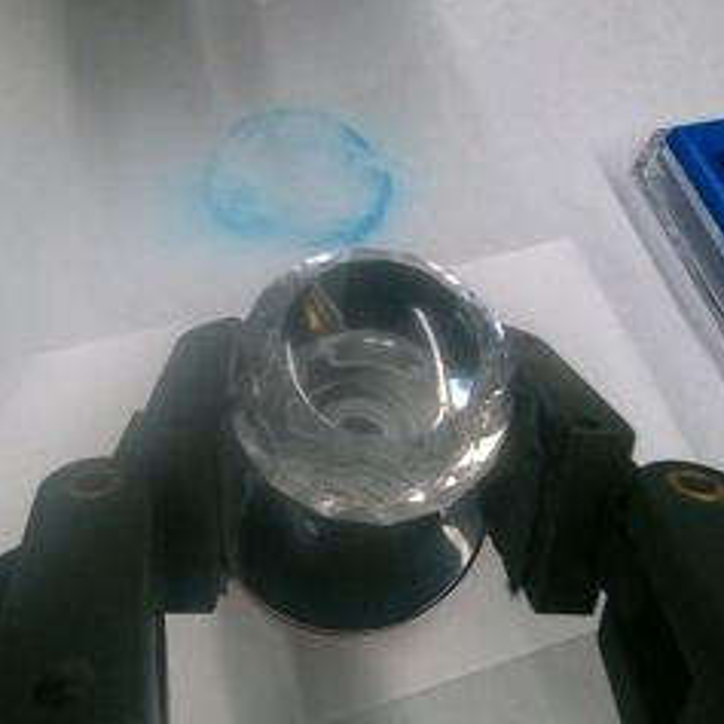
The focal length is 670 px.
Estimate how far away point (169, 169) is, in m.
0.171
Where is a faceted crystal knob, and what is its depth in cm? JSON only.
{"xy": [340, 362], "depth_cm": 8.5}
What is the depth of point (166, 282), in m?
0.157
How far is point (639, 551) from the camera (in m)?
0.066
